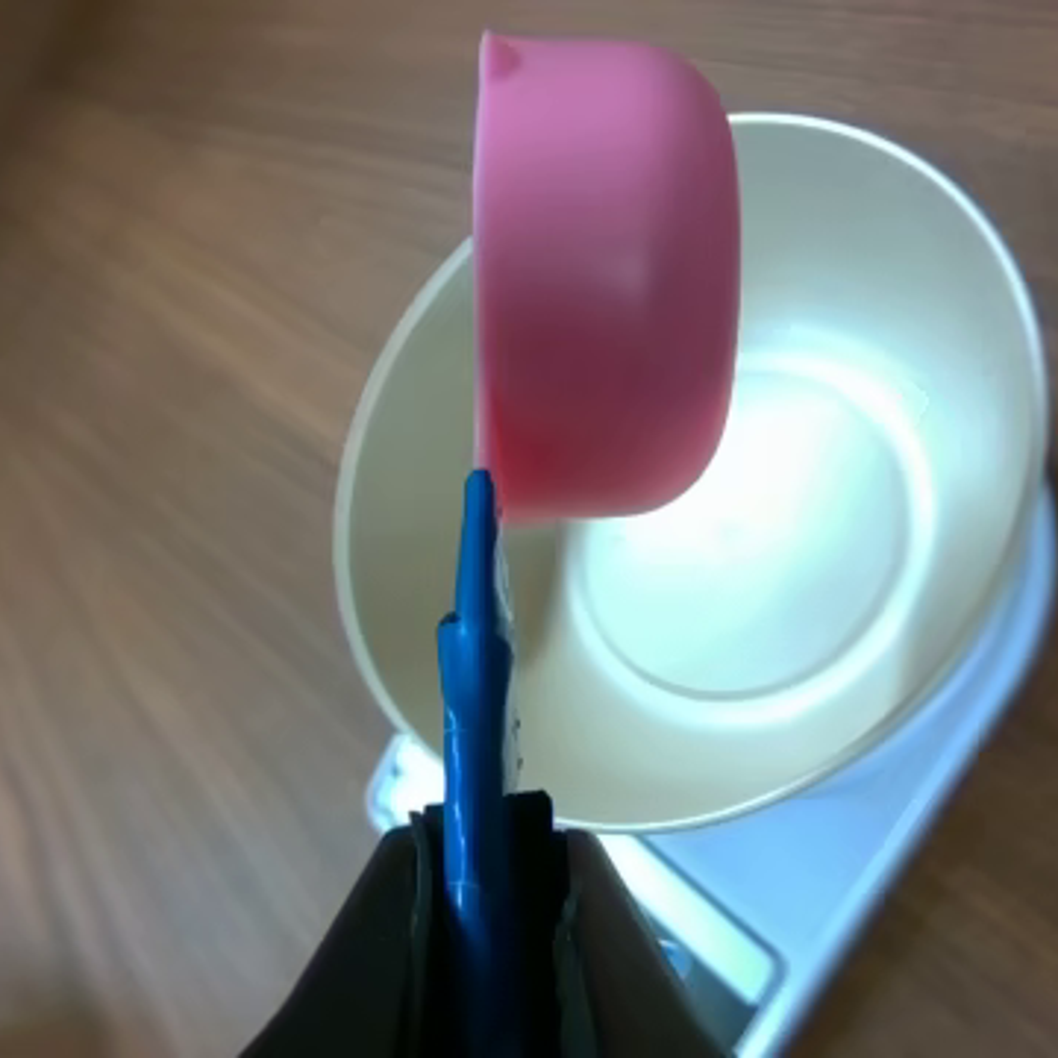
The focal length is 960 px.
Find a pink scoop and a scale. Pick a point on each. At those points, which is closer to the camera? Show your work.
Pink scoop: pixel (603, 127), depth ≈ 11.8 cm
Scale: pixel (759, 886), depth ≈ 24.3 cm
Comparison: 11.8 < 24.3
Answer: pink scoop
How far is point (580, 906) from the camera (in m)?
0.074
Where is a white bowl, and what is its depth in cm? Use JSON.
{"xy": [747, 618], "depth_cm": 24.9}
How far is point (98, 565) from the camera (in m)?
0.506
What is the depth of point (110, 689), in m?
0.468
